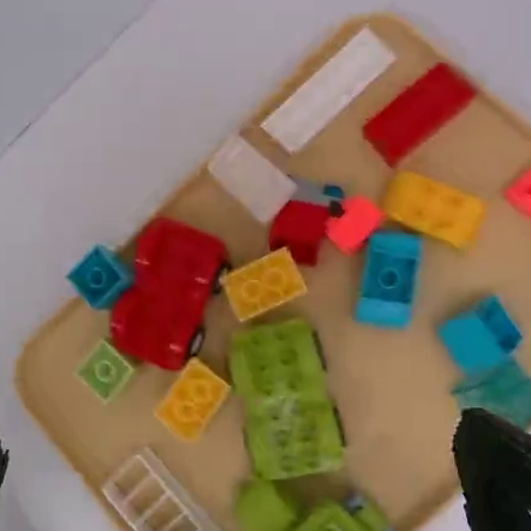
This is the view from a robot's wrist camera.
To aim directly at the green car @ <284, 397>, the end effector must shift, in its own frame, down.
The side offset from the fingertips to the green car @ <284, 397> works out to 35 millimeters to the right.
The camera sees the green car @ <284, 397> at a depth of 298 millimeters.
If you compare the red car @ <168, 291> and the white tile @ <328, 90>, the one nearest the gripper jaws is the red car.
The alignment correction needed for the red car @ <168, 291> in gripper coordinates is 40 millimeters to the left and 81 millimeters down.
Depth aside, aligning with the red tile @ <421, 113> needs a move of 123 millimeters to the right and 29 millimeters up.
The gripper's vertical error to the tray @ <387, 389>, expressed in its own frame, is 135 millimeters down.
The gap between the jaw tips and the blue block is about 225 millimeters.
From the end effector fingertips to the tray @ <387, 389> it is 241 millimeters.
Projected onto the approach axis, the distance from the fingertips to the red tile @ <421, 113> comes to 240 millimeters.
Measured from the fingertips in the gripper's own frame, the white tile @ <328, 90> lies 69 millimeters to the right, 40 millimeters up and 273 millimeters forward.
